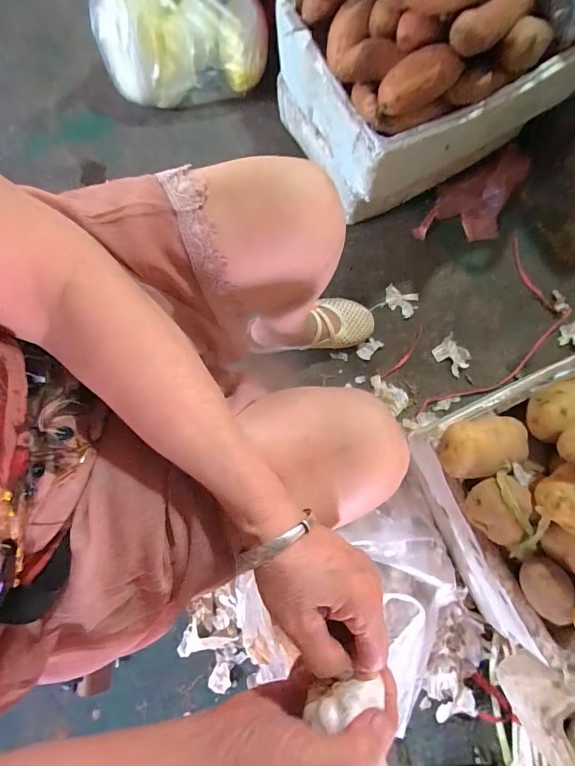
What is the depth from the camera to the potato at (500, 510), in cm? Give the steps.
Opposite edges: (502, 472), (502, 547)
True size across the view ≈ 8.7 cm
Size in pixels = 547 - 472 = 75 px
Focal length ≈ 400 px
Distance = focal length · true size / size in pixels = 400 · 8.7 / 75 = 46.4 cm
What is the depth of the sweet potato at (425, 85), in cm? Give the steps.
Opposite edges: (378, 110), (457, 54)
True size across the view ≈ 13.3 cm
Size in pixels = √((457 - 378)² + (110 - 54)²) = 97 px
Distance = focal length · true size / size in pixels = 400 · 13.3 / 97 = 54.8 cm
